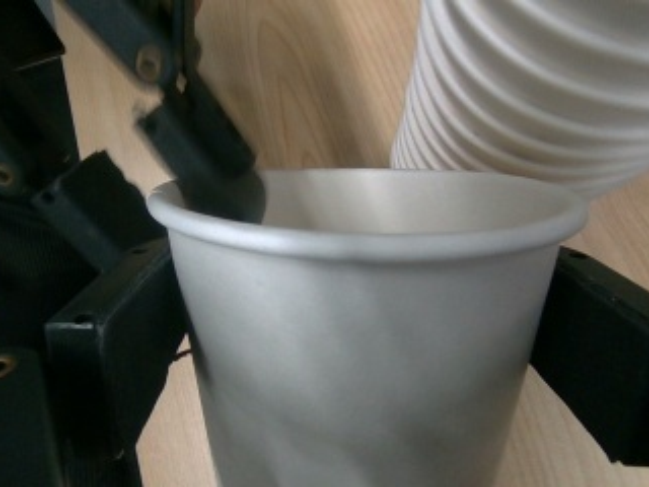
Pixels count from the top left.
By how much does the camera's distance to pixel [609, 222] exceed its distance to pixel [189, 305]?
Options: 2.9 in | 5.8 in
5.8 in
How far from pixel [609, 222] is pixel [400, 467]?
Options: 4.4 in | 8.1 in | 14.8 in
8.1 in
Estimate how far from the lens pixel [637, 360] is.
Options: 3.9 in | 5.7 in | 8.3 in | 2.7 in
2.7 in
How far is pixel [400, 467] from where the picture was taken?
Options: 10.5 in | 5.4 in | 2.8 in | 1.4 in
2.8 in
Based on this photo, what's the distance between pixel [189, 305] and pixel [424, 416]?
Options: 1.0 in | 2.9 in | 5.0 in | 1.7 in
1.7 in
